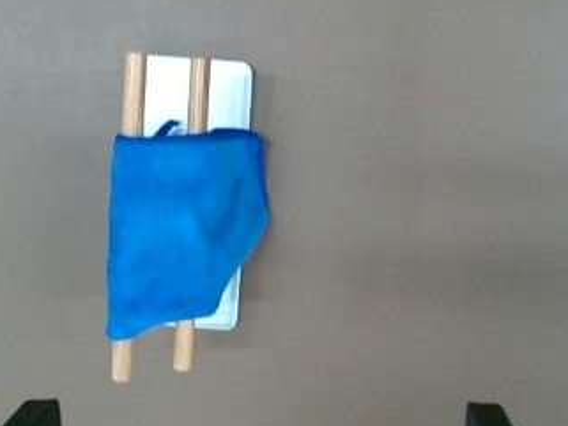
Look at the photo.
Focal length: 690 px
At which pixel can you see the towel, and how far away, in cm? It may not be in the frame, in which case answer "none".
(184, 234), 51 cm
How far away does the rods at pixel (122, 357) sit from the point where this was shot? A rough figure will do. Tell me briefly. It may not be in the frame, in which case answer "none".
About 52 cm from the camera.
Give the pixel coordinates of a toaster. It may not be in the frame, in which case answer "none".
none
Judging from the image, how far is the spot at (314, 96) from the spot at (98, 202)? A rough figure will do. Tell me briefly.
About 22 cm.
Length of the straight line joining the spot at (181, 334) and the spot at (482, 165)? A rough figure will do. Tell me briefly.
Roughly 30 cm.
